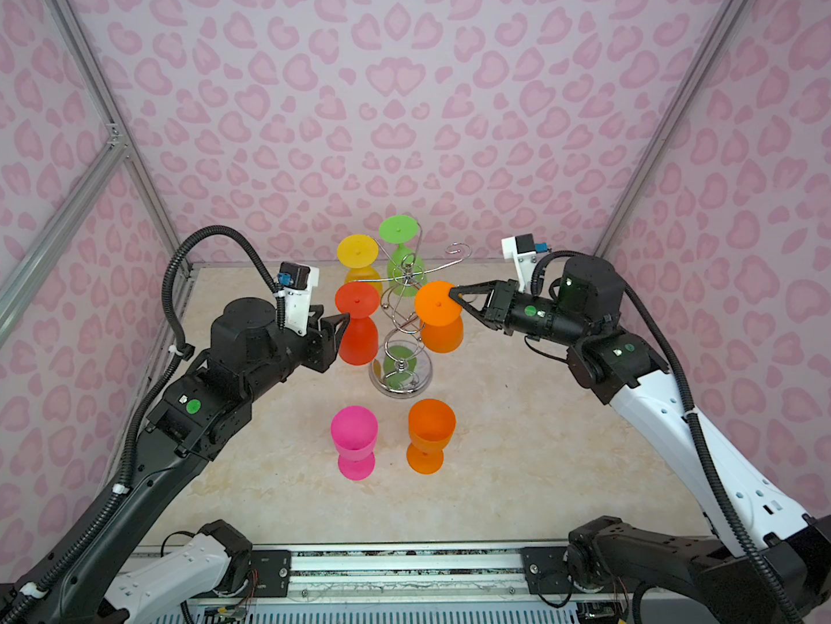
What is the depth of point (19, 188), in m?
0.70
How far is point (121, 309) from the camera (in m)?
0.99
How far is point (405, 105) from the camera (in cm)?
93.4
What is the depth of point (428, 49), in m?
0.85
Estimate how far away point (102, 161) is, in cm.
87.3
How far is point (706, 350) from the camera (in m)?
0.89
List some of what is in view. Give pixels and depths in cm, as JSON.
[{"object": "pink wine glass", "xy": [354, 429], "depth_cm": 82.7}]
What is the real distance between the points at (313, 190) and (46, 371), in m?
0.67
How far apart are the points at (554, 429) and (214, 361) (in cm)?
74.9
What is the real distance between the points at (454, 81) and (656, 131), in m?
0.48
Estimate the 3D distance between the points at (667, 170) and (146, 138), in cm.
118.3
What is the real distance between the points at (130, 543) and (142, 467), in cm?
7.1
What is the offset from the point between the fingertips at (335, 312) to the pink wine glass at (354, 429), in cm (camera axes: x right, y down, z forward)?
2.4, 22.8, 16.3
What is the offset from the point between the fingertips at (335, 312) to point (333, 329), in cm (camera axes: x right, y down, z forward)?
0.3, 2.0, -8.0
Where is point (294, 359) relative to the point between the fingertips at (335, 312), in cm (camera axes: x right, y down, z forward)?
-4.3, 5.8, -10.9
